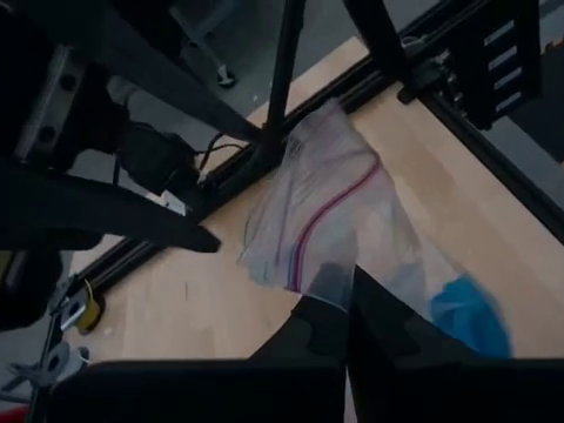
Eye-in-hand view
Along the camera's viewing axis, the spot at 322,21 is 2.34 m out.
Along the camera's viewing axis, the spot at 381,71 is 0.54 m out.
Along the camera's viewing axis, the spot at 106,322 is 0.65 m out.
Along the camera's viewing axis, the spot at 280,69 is 0.50 m out.
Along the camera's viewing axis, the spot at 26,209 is 0.13 m out.
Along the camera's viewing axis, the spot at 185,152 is 0.57 m out.
